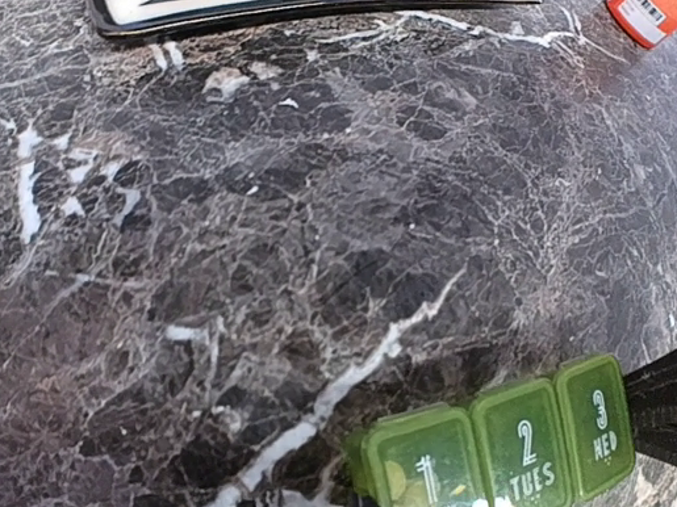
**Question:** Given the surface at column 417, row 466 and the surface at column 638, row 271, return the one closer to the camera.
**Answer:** The surface at column 417, row 466

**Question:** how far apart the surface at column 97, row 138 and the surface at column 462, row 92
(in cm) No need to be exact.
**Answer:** About 13 centimeters

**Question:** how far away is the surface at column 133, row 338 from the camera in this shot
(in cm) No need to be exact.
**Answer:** About 11 centimeters

